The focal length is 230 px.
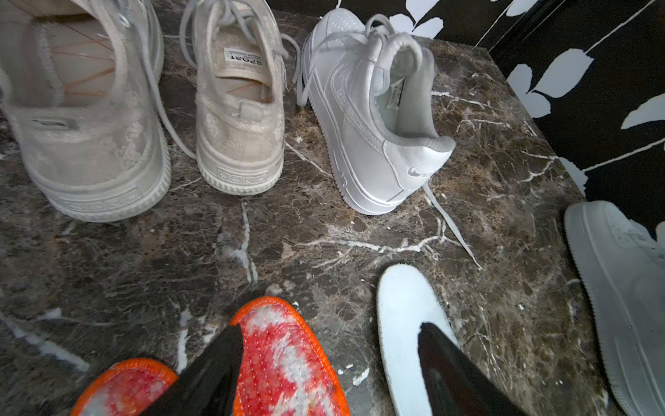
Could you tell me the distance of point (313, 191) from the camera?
258mm

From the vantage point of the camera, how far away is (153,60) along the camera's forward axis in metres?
0.219

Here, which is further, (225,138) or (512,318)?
(512,318)

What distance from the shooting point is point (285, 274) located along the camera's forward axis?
21.4 centimetres

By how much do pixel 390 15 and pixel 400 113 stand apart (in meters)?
0.302

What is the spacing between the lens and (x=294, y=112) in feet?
0.961

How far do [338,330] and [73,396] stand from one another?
180 millimetres

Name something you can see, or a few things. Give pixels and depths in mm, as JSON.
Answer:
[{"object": "flat white foam insole", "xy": [399, 316], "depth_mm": 222}, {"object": "orange-edged red-and-white fabric insole", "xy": [284, 360], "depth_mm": 181}]

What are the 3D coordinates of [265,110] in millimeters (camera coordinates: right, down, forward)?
(-43, -61, 167)

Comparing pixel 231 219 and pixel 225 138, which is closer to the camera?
pixel 225 138

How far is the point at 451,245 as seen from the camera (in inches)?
11.56

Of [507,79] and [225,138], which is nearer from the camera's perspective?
[225,138]

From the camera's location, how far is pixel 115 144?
0.486ft

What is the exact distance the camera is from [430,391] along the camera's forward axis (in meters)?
0.087

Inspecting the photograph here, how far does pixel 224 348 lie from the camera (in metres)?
0.081

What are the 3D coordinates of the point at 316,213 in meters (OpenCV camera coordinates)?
(-0.011, 0.012, 0.249)

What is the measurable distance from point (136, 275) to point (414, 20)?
1.911 ft

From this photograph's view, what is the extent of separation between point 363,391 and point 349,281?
85 millimetres
